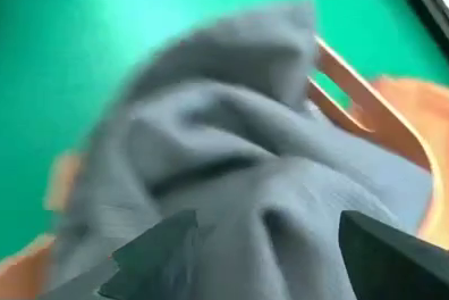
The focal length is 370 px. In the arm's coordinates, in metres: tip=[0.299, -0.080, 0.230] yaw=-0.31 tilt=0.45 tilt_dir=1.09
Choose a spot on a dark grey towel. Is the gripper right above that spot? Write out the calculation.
Dark grey towel: pixel (210, 143)
Spot straight below the gripper: (257, 217)
Gap right in the picture ≈ -0.020 m
Gap up in the picture ≈ 0.033 m
Picture right, in the arm's axes = (cos(yaw), sin(yaw)) = (cos(-0.31), sin(-0.31)) = (0.952, -0.305)
Picture up, in the arm's axes = (-sin(yaw), cos(yaw)) = (0.305, 0.952)
Move = gap right × picture right + gap up × picture up = -0.020 × (0.952, -0.305) + 0.033 × (0.305, 0.952) = (-0.009, 0.038) m
Target = tip + move = (0.299, -0.080) + (-0.009, 0.038) = (0.290, -0.042) m
Length of the move = √((-0.009)² + 0.038²) = 0.039 m
Lined up (within 0.02 m)? 0.039 ≥ 0.02, so no
